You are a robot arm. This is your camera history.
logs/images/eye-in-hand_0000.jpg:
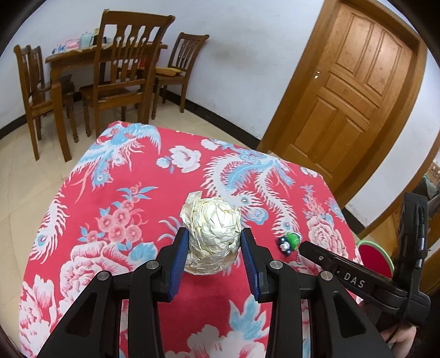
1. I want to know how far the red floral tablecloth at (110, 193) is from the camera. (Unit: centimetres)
19.8 cm.
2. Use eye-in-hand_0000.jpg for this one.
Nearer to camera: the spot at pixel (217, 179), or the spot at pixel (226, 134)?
That would be the spot at pixel (217, 179).
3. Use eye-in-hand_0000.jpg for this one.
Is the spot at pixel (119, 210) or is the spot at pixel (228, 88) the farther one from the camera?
Probably the spot at pixel (228, 88).
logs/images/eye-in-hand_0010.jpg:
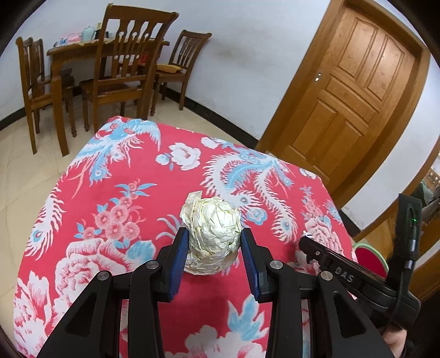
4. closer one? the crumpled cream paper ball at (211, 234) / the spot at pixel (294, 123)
The crumpled cream paper ball at (211, 234) is closer.
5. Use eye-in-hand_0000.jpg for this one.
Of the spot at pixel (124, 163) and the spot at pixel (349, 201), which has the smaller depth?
The spot at pixel (124, 163) is nearer the lens.
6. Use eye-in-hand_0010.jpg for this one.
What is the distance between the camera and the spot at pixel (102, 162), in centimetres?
21.5 cm or so.
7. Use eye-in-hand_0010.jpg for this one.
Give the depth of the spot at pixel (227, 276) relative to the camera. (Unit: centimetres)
It's roughly 17.2 cm from the lens.
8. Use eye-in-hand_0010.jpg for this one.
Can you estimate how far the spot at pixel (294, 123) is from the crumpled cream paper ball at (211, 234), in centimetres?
I get 161.5 cm.
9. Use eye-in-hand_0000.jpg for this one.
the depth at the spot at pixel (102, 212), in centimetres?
Maybe 17.6 cm.
